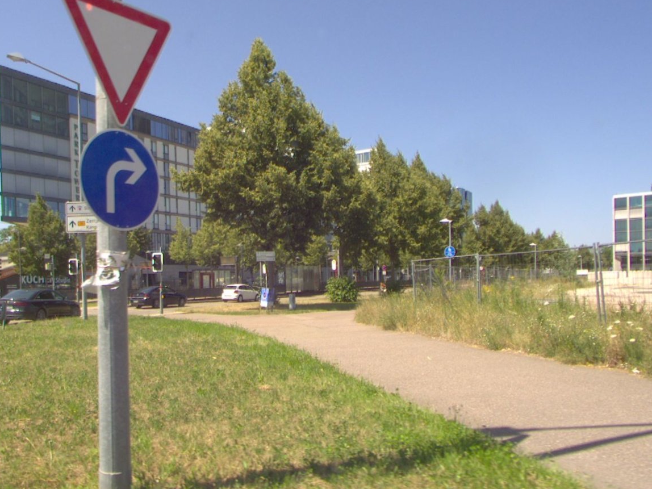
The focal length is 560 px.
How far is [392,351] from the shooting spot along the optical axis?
38.4 feet

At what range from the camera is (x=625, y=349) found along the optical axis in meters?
8.92

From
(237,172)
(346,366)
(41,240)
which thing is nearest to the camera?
(346,366)

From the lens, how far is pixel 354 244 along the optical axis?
42571 millimetres

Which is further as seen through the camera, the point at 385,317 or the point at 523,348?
the point at 385,317

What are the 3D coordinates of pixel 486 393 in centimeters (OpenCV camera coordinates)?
(203, 185, 743)

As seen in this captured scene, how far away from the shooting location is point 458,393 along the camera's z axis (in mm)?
7503

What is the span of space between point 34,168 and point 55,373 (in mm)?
73091

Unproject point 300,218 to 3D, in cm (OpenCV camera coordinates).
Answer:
(-138, -128, 2890)

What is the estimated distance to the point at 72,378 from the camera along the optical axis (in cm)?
741

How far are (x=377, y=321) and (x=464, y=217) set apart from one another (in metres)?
44.3

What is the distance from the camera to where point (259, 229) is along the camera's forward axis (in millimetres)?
32233

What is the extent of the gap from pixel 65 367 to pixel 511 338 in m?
8.47

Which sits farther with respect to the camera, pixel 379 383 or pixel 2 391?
pixel 379 383

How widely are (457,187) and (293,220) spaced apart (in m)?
33.7

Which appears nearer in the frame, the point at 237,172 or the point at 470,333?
the point at 470,333

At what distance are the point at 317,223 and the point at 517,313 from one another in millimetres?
18215

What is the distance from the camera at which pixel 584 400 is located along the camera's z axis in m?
7.06

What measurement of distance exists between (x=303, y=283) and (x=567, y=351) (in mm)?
50295

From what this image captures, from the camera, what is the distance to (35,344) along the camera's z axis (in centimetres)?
1181

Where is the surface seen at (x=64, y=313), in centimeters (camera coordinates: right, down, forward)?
(-1144, 286, 2298)

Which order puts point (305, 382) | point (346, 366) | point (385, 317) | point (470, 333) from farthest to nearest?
point (385, 317), point (470, 333), point (346, 366), point (305, 382)

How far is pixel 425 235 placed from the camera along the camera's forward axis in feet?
154
